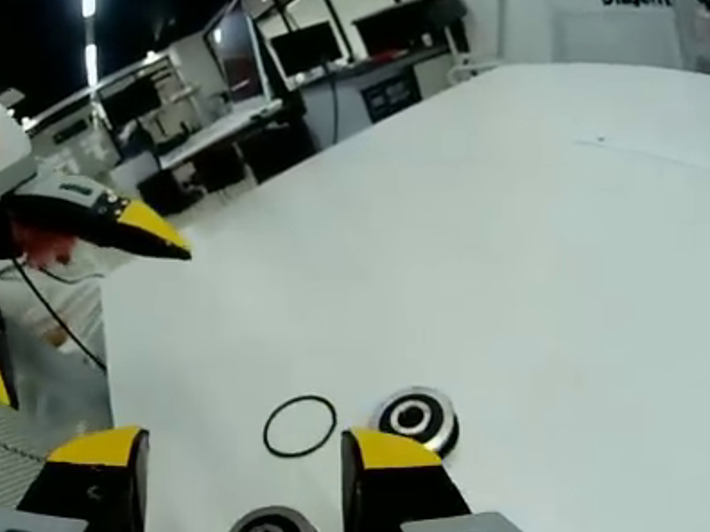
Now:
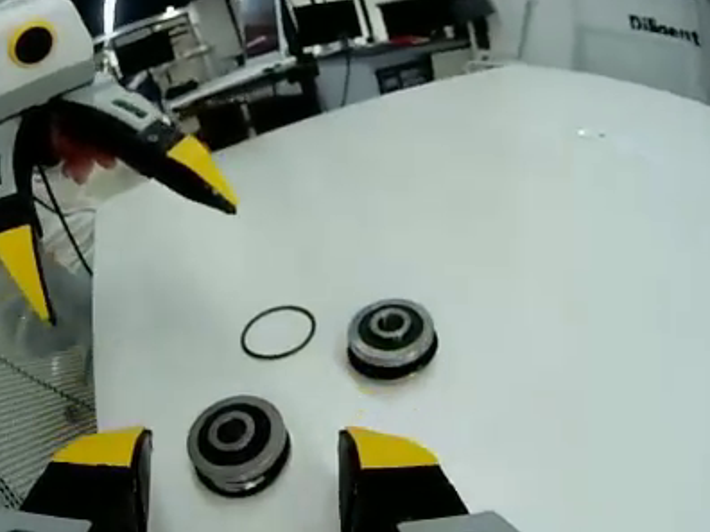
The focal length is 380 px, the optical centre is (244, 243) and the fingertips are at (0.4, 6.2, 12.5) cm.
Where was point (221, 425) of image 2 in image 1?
out of view
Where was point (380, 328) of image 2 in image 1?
[401, 424]
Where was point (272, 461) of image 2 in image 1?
out of view
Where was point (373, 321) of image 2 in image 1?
[393, 416]
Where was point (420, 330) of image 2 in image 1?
[441, 421]
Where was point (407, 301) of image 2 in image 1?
[424, 388]
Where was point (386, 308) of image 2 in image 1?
[405, 401]
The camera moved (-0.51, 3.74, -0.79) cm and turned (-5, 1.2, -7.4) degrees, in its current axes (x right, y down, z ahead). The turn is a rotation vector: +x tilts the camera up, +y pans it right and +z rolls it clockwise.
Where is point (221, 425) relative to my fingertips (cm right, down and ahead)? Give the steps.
Match in image 1: out of view, so can't triangulate
Depth: about 14.3 cm
Right of the camera: about -0.9 cm
Down from the camera: about 7.5 cm
From the fingertips = (right, down, depth) - fingertips = (-0.9, 7.5, 14.3) - (0.4, 6.2, 12.5) = (-1.3, 1.3, 1.8) cm
Would closing now pinch that exact spot? no
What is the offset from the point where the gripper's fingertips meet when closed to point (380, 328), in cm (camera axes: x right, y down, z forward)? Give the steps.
Match in image 1: (401, 424)
Lens distortion: too large to triangulate
Depth: about 16.8 cm
Right of the camera: about 6.4 cm
Down from the camera: about 4.0 cm
From the fingertips = (right, down, depth) - fingertips = (6.4, 4.0, 16.8) - (0.4, 6.2, 12.5) = (6.0, -2.2, 4.3) cm
Would closing now pinch that exact spot? no
